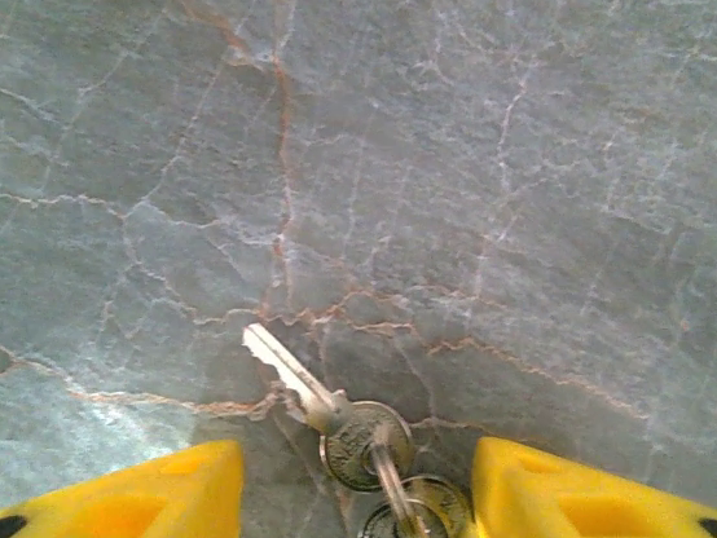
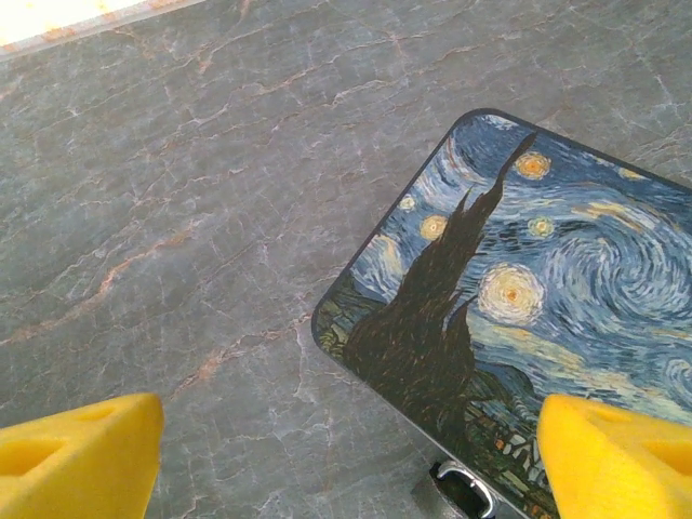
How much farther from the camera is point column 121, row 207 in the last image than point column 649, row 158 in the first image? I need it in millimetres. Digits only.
236
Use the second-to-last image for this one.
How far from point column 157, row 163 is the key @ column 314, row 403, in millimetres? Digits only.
56
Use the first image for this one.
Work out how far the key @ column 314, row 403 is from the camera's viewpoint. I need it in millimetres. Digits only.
96
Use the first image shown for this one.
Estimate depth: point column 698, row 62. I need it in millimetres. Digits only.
95
